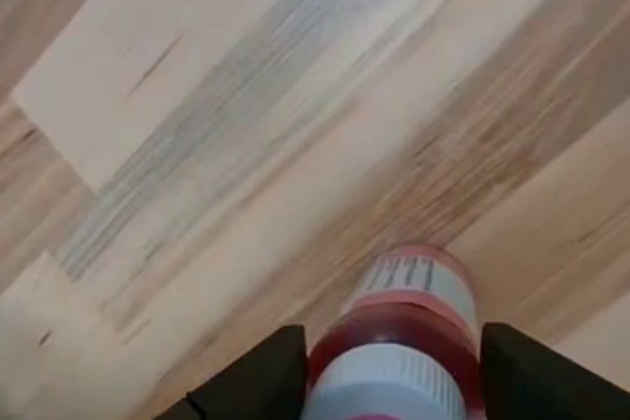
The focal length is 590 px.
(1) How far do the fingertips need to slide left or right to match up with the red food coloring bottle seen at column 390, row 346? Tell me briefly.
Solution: About 0.1in to the left.
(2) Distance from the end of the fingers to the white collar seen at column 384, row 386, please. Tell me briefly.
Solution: 0.8in, roughly.
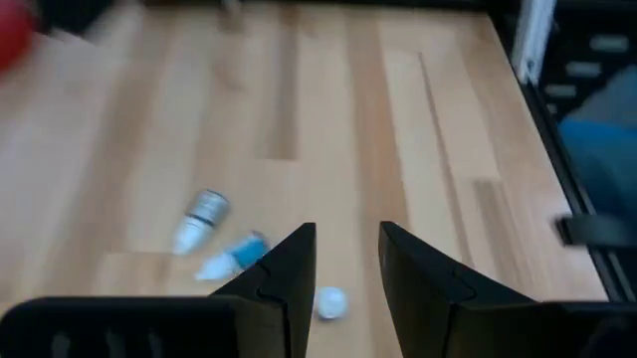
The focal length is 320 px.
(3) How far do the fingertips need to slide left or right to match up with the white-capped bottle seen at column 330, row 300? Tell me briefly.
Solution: About 0.2in to the left.
